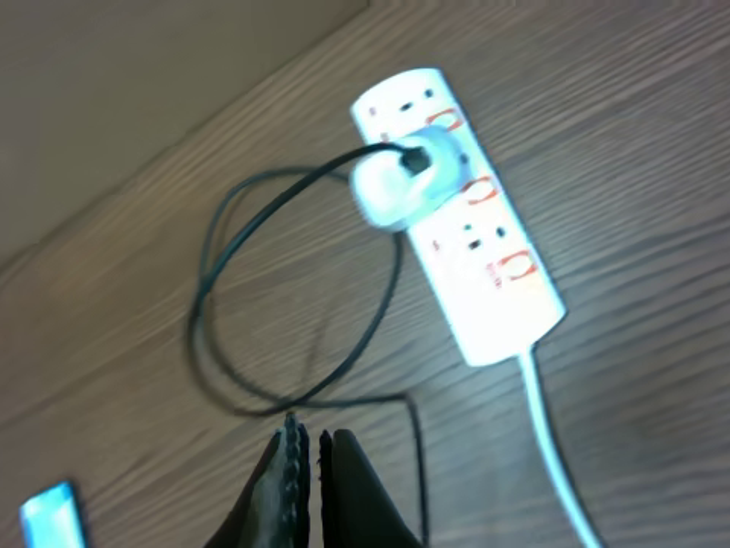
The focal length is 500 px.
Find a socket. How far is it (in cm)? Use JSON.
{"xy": [502, 305], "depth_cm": 31.2}
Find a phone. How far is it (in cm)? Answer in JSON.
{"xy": [49, 510], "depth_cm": 48.4}
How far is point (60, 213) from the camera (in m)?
0.520
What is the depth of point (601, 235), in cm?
31.1
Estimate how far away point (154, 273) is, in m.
0.468
